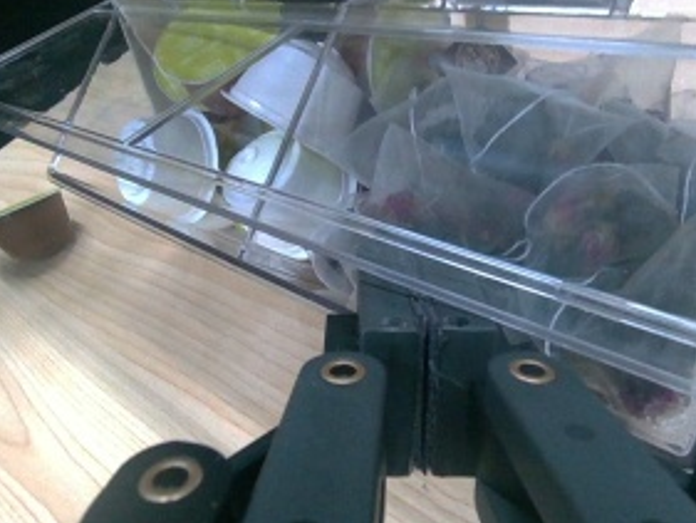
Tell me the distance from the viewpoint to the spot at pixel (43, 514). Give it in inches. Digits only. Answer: 9
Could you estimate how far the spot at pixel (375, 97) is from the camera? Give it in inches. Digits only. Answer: 7
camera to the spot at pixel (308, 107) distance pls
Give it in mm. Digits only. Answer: 178
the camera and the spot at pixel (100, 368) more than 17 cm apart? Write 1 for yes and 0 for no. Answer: 1
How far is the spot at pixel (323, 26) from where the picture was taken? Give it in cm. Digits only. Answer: 19
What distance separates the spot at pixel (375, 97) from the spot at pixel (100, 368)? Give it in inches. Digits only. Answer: 7
